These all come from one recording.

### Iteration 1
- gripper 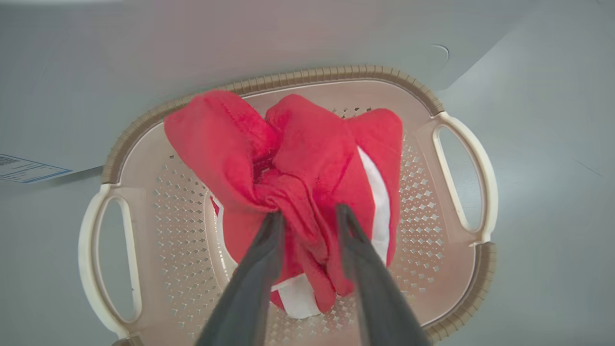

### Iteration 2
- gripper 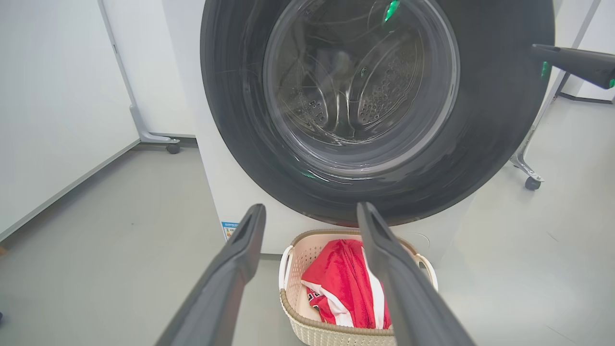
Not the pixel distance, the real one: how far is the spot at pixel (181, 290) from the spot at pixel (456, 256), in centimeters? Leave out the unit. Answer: 78.7
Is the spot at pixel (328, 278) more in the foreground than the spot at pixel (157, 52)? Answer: yes
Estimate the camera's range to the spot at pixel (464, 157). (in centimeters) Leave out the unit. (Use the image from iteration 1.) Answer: 36.2
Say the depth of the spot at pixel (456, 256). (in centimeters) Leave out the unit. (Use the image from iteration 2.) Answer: 73.9
